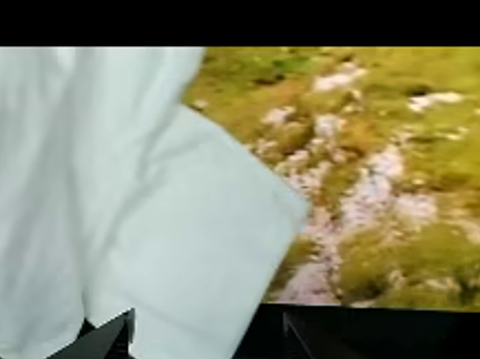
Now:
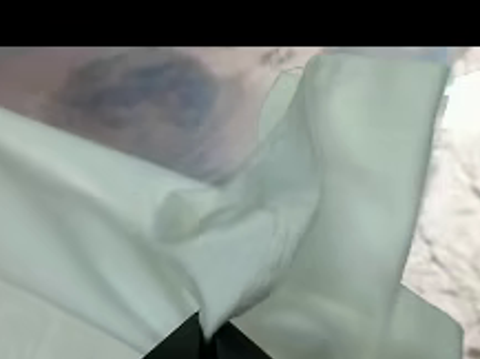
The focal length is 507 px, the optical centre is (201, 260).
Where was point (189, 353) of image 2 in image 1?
on the gripper
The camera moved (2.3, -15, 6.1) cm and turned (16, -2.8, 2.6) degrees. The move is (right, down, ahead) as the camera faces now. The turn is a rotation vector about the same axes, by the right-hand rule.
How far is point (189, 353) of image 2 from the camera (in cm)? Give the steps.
Match in image 1: it moves with the camera, so can't triangulate
Depth by eye ≈ 13.1 cm
